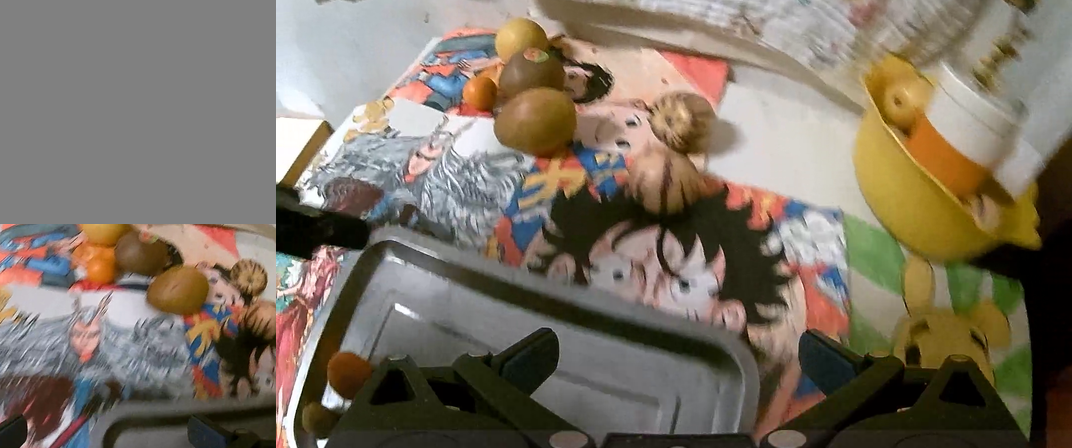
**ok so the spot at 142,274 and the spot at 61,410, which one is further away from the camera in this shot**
Seen from the camera, of the spot at 142,274 and the spot at 61,410 the further one is the spot at 142,274.

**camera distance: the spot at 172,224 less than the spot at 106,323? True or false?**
False.

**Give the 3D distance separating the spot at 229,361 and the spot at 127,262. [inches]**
The segment joining the spot at 229,361 and the spot at 127,262 has a length of 6.4 inches.

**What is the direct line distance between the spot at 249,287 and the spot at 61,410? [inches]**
A straight line from the spot at 249,287 to the spot at 61,410 would be 10.9 inches long.

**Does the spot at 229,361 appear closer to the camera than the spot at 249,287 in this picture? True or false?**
True.

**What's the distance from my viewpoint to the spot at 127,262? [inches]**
The spot at 127,262 lies at roughly 11.2 inches from the camera.

